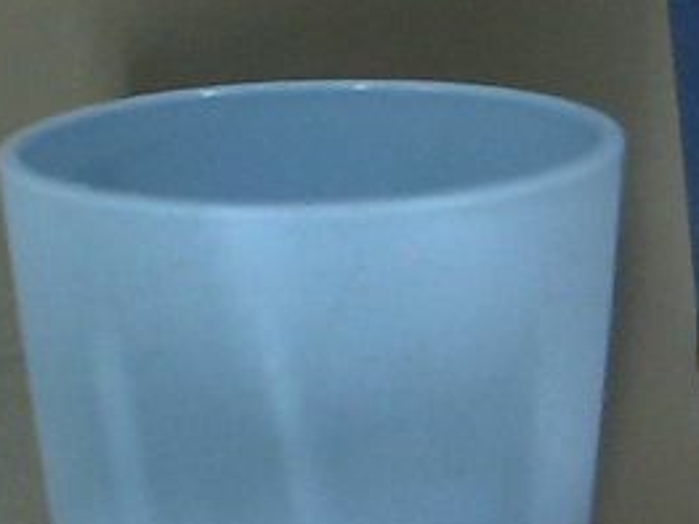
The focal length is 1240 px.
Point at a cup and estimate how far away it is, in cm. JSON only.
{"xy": [312, 299], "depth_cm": 13.0}
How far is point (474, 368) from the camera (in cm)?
13.5
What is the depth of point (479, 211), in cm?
13.1
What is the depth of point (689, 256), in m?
0.21
